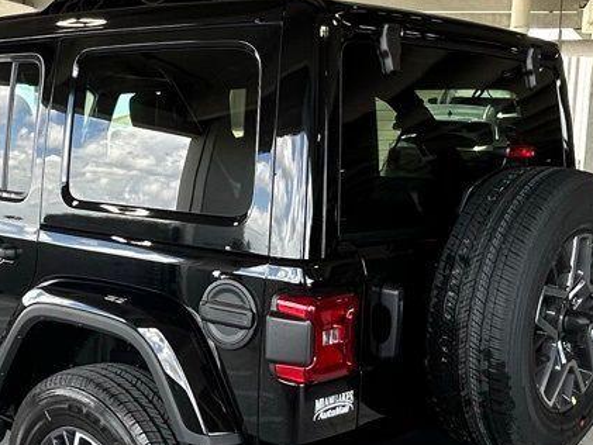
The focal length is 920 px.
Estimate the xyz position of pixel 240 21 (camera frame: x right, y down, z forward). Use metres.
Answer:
(-0.16, -0.56, 2.60)

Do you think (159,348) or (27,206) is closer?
(159,348)

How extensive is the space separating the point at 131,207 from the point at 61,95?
54 centimetres

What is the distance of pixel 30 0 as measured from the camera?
15.4 meters

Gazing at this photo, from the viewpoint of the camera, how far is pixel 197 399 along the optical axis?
2.48m

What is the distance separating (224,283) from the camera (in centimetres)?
249

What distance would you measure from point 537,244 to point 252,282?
0.78m

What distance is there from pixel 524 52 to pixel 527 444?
141 centimetres

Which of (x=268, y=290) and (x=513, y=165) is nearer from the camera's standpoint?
(x=268, y=290)

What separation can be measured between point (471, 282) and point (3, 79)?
1.81 metres

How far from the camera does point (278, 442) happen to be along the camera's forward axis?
8.05 ft

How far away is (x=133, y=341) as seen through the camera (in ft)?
8.35

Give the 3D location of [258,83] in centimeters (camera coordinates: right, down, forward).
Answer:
(-11, -38, 254)

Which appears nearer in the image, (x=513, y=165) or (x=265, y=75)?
(x=265, y=75)

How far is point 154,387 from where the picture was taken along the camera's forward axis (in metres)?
2.67

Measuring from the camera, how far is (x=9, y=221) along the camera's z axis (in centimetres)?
311

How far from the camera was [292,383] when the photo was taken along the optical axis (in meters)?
2.41

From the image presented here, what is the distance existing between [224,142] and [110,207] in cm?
47

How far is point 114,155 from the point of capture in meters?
2.86

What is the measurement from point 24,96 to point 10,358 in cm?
93

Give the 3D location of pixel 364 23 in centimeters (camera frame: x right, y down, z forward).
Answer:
(18, -55, 262)
